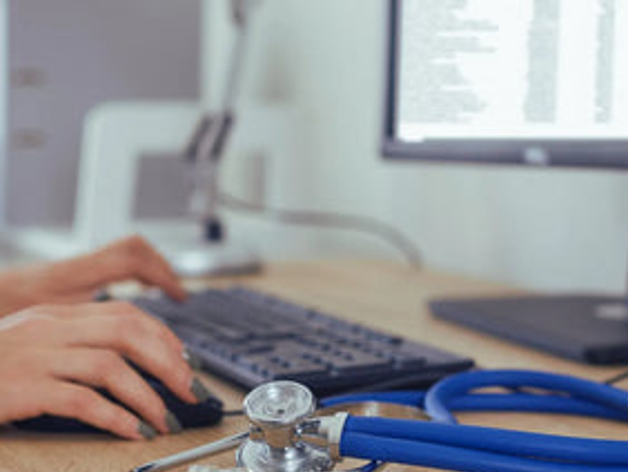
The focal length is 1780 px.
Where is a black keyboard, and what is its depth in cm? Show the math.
Location: (295, 346)
Edges: (134, 301), (468, 368)
Size in the image = sqrt((468 - 134)^2 + (368 - 301)^2) = 341 px
True size ≈ 21.5 cm
Depth = focal length * true size / size in the image = 1780 * 21.5 / 341 = 112.2 cm
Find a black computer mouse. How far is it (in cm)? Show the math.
Location: (170, 399)
Edges: (14, 426), (221, 406)
Size in the image = sqrt((221 - 14)^2 + (426 - 406)^2) = 208 px
True size ≈ 11.7 cm
Depth = focal length * true size / size in the image = 1780 * 11.7 / 208 = 100.1 cm
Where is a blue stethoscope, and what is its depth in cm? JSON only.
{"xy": [455, 446], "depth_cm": 88.3}
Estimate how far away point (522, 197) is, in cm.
165.6
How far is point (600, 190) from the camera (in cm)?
150.9
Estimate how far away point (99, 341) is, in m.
1.005
